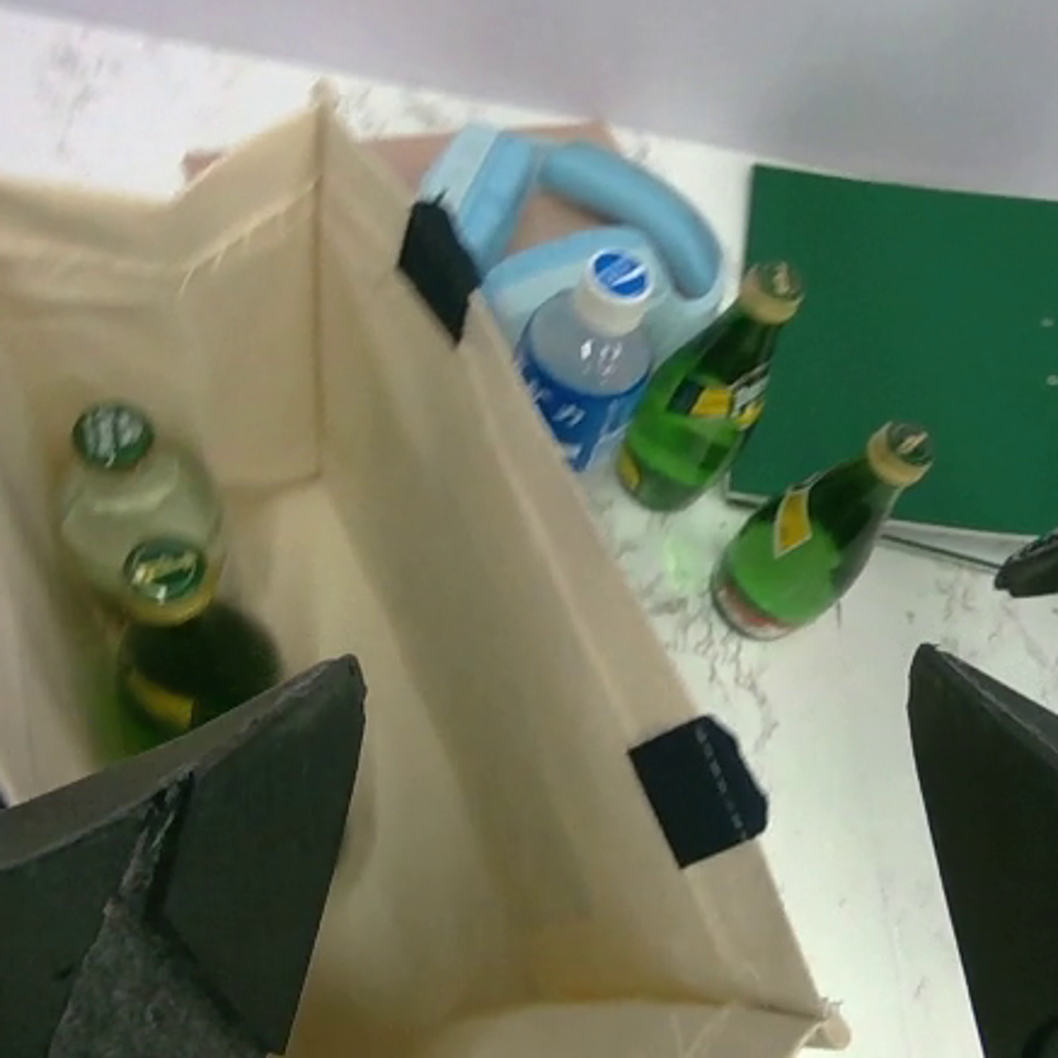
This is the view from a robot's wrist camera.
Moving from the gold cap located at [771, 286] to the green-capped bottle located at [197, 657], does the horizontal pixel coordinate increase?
no

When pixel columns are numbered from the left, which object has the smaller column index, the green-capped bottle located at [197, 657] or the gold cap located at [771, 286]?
the green-capped bottle

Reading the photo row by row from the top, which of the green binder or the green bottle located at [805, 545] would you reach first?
the green binder

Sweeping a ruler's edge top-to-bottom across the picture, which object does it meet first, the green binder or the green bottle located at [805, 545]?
the green binder

